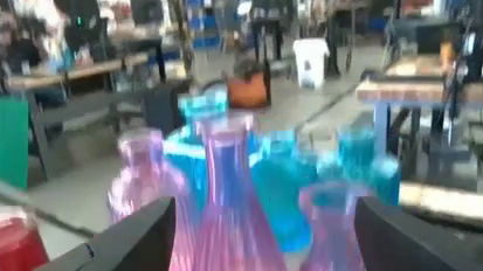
Q: Do I correct left or right to get aligned with the ribbed pink vase at (149,180)?
A: My answer: left.
Q: If the gripper moves 7 cm in the direction it points, is it still short of the ribbed pink vase at (149,180), or not? Return a boolean.
A: true
